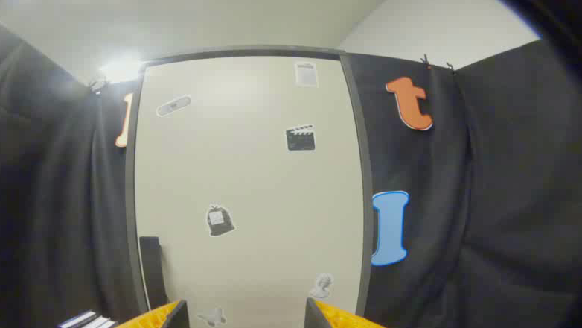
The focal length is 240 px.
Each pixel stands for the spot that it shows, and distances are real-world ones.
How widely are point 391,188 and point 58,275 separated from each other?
1.265 metres

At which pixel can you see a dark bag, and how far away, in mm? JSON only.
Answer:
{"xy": [219, 221], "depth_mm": 310}

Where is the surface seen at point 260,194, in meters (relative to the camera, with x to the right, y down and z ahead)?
(-0.040, 0.048, 0.326)

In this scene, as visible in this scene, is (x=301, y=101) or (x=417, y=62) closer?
(x=301, y=101)

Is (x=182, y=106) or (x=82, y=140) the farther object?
(x=82, y=140)

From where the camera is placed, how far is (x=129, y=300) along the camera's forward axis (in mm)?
658

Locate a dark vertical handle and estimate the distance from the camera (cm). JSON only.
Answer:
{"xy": [152, 271], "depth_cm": 26.1}

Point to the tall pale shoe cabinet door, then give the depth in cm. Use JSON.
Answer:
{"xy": [248, 224], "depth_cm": 31.5}

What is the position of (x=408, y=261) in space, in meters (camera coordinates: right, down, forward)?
(0.452, 0.378, 0.757)

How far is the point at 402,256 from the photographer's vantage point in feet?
2.433

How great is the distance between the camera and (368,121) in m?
0.858

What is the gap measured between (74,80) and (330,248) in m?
1.187

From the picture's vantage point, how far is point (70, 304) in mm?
461

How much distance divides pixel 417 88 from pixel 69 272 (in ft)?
5.140

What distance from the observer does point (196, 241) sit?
0.298 meters

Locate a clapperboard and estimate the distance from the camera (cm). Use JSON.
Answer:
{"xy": [301, 138], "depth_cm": 35.1}

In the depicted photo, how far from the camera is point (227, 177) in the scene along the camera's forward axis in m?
0.325

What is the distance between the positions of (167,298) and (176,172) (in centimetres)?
21.3

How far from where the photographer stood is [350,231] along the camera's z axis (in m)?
0.332

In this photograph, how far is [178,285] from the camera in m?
0.278

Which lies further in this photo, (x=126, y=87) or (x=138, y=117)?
(x=126, y=87)
